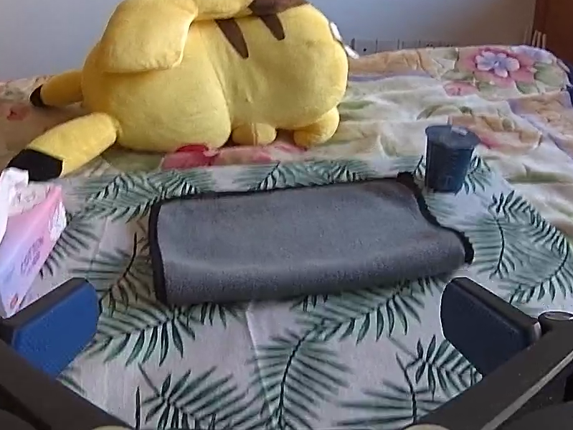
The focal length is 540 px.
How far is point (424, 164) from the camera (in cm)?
68.4
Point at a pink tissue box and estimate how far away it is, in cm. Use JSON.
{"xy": [19, 214], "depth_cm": 45.3}
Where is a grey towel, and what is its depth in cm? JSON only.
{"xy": [366, 233], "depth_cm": 52.2}
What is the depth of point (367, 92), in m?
0.95
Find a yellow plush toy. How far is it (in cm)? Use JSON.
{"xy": [182, 68], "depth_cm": 69.7}
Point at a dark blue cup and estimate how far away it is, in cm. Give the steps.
Position in the image: (449, 143)
Opposite edges: (451, 192), (452, 126)
Span in the image = sqrt((452 - 451)^2 + (192 - 126)^2) = 66 px
Real span ≈ 7.9 cm
Depth = focal length * real span / span in the image = 540 * 7.9 / 66 = 64.6 cm
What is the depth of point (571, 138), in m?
0.82
